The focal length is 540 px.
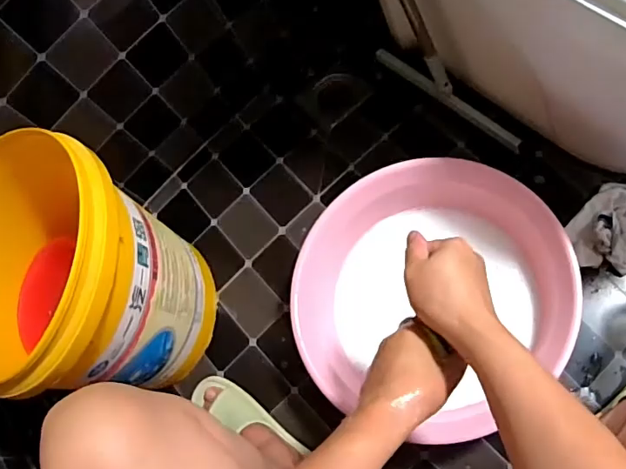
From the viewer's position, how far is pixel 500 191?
0.63 metres

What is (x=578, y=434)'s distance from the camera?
0.29 meters

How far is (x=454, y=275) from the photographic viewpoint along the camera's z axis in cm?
41.6

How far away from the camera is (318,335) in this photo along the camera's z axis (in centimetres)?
67.5

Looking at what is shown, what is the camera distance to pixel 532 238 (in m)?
0.62

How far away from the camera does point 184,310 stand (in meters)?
0.72

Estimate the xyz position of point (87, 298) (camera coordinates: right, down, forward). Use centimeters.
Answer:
(-23.2, 5.9, 51.0)

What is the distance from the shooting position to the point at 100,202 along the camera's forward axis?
53.3 centimetres

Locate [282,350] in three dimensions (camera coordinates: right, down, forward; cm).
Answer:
(-4.8, 16.9, 78.0)

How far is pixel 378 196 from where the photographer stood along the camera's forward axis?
26.64 inches

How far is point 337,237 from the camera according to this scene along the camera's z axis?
687 mm

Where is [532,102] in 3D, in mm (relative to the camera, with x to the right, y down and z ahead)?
(294, -189, 682)
